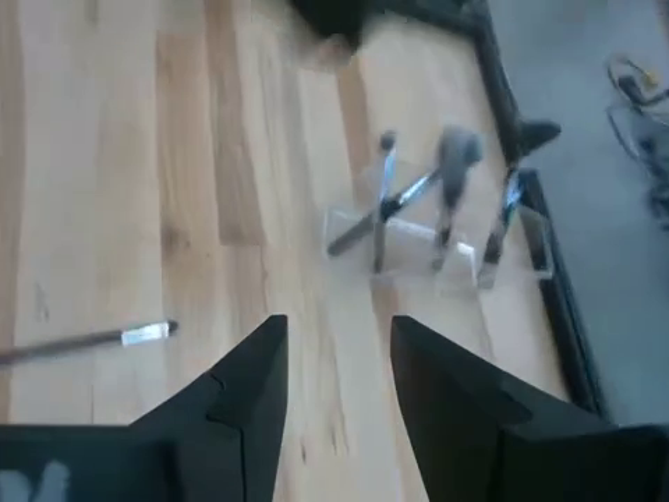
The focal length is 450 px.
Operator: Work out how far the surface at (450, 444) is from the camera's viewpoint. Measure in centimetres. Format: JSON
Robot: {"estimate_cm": 7.6}
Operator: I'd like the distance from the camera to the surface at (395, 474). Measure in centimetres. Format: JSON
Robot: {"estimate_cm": 35.2}
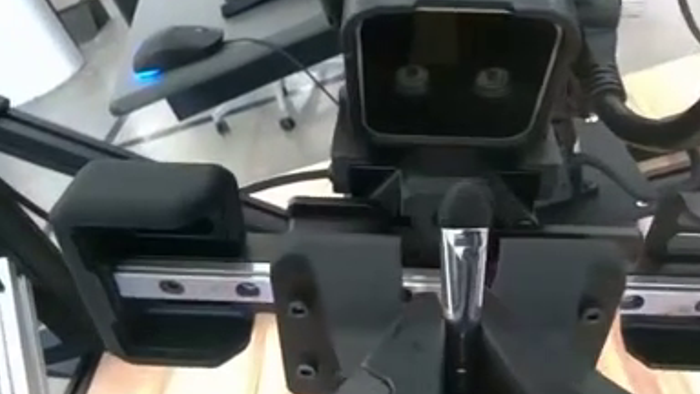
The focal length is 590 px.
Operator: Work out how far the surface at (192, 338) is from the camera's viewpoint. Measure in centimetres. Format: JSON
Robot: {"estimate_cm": 16.8}
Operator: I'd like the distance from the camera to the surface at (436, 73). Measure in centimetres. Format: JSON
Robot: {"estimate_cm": 13.1}
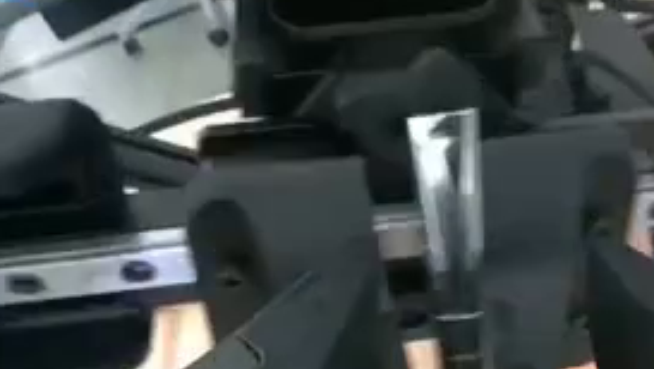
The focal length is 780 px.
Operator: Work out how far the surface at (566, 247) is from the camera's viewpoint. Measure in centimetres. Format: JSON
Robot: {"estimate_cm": 12.0}
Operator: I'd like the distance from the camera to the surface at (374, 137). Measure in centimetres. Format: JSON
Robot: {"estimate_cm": 13.8}
